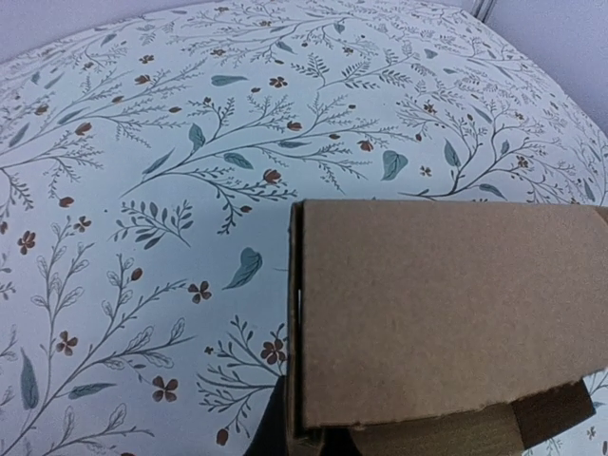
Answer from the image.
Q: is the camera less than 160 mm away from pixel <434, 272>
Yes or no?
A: yes
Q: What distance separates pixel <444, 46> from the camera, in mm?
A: 371
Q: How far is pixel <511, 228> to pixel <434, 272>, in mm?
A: 31
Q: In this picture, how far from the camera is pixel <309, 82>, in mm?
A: 273
